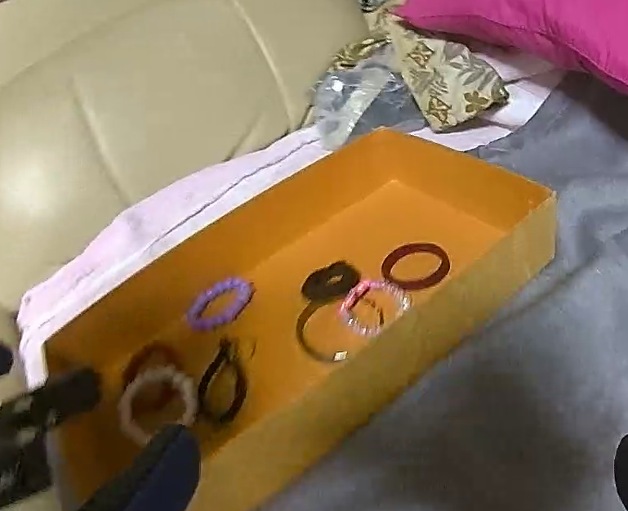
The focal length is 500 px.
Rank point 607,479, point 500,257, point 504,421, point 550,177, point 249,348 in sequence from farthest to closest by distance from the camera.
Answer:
1. point 550,177
2. point 249,348
3. point 500,257
4. point 504,421
5. point 607,479

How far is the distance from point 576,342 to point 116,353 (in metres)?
0.358

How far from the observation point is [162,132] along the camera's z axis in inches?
23.38

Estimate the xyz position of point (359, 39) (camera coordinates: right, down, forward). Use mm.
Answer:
(57, -314, 682)

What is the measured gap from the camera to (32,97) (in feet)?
1.810

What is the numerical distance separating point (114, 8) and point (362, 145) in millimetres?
458

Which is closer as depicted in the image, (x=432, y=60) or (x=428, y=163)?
(x=428, y=163)

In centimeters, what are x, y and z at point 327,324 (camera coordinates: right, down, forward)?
(0.9, 5.0, 36.2)

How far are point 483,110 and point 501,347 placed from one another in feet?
1.286

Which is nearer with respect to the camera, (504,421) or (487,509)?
(487,509)

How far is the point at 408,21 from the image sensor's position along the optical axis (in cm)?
59.4

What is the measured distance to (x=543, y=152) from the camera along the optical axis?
478mm

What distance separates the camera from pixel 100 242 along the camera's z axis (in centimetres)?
55.7

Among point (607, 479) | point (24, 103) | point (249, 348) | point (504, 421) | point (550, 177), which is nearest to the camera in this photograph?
point (607, 479)

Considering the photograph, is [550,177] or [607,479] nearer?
[607,479]

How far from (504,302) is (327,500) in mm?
180

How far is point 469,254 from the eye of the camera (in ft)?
1.237

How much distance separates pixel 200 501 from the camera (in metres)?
0.241

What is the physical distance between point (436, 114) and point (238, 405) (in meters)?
0.427

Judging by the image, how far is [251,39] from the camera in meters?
0.640

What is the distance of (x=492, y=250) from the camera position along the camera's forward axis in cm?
29.7

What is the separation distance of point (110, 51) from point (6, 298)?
13.45 inches

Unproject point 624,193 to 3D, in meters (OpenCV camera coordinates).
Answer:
(0.284, -0.062, 0.400)
